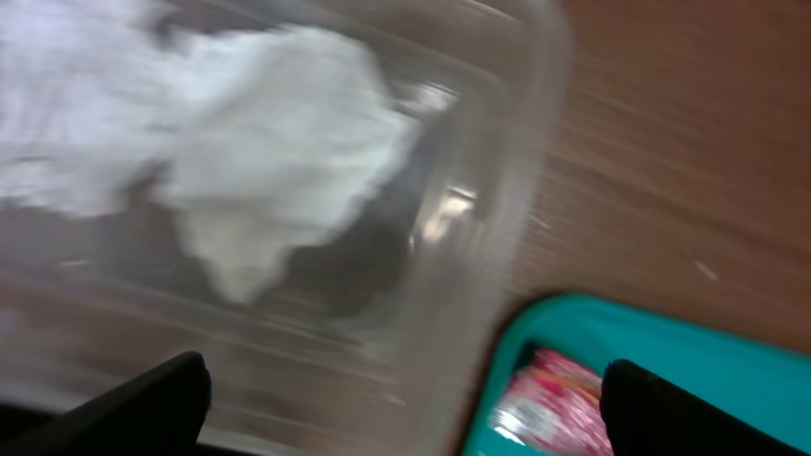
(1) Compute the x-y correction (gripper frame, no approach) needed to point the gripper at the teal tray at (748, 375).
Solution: right 23.3cm / down 13.9cm
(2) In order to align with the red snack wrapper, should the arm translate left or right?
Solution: right
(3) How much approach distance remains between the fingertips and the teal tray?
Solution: 13.5cm
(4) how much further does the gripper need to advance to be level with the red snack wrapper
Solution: 9.8cm
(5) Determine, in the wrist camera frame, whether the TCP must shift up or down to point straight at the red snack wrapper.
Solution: down
